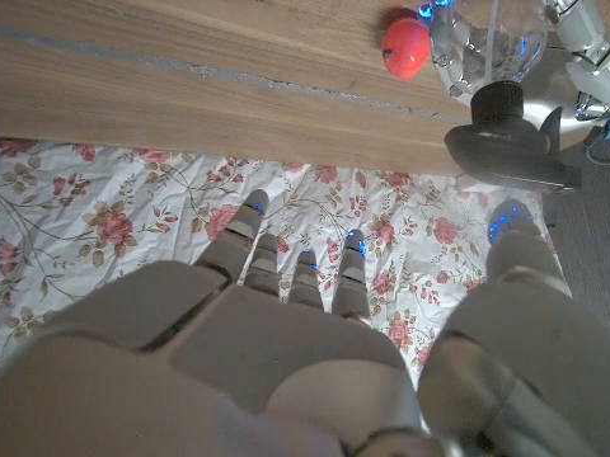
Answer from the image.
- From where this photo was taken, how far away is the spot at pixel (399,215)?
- Around 73.0cm.
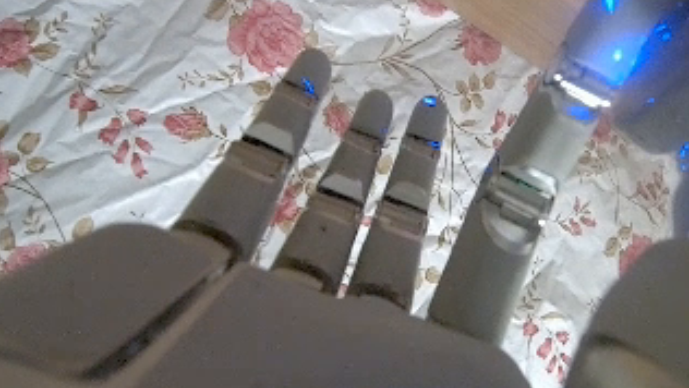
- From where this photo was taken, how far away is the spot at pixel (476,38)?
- Around 61.6cm.
